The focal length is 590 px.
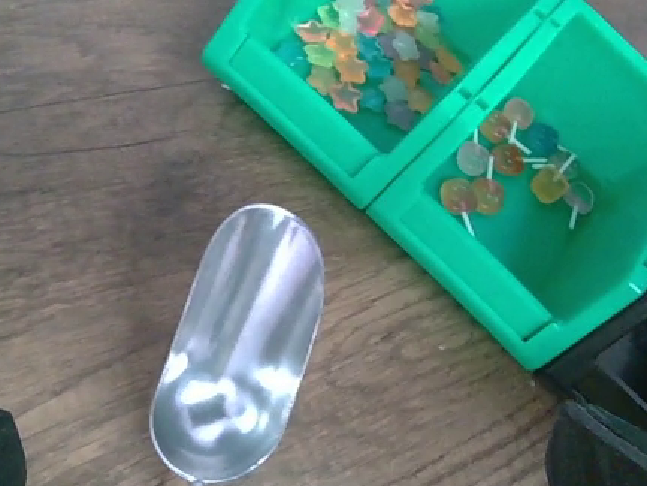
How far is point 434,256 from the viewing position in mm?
306

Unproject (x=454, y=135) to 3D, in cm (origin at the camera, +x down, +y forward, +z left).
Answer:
(-5.3, 29.4, -6.4)

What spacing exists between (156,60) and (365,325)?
0.627 feet

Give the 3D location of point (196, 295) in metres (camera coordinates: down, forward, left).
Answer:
(0.021, 0.231, 0.051)

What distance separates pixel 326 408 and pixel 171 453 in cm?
8.8

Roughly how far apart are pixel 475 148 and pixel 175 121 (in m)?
0.189

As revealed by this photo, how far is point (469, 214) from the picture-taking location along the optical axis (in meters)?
0.365

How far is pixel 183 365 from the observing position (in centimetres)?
23.2

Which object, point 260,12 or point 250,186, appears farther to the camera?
point 250,186

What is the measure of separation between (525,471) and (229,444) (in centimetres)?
17.0

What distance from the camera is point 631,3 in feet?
1.690

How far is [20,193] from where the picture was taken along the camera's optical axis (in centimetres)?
27.6

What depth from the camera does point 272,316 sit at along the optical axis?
24.0 cm

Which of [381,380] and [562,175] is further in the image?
[562,175]

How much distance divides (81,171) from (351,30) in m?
0.194

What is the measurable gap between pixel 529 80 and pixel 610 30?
55mm

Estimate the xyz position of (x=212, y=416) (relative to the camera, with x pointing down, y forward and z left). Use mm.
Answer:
(71, 240, 46)

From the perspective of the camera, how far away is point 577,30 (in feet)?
1.156

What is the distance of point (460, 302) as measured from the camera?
314 mm

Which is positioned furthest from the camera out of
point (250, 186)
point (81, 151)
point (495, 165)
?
point (495, 165)

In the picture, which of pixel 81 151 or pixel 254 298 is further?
pixel 81 151

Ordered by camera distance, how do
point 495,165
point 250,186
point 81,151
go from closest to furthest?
point 81,151, point 250,186, point 495,165

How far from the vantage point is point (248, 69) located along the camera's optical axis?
11.88 inches
